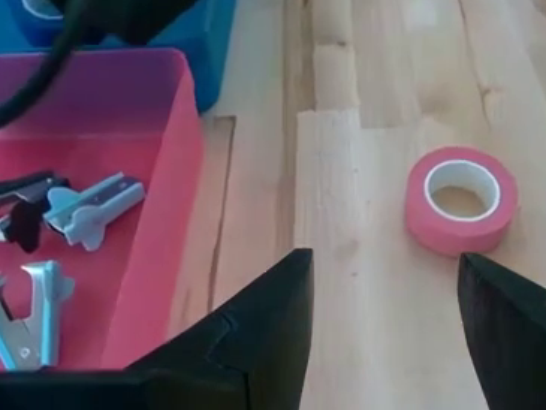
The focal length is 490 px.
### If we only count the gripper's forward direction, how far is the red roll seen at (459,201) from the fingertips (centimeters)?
17.8 centimeters more.

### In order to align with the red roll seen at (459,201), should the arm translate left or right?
That's right.

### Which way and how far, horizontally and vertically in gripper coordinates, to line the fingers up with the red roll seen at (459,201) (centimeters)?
Shift 6.1 centimeters to the right and 5.3 centimeters down.

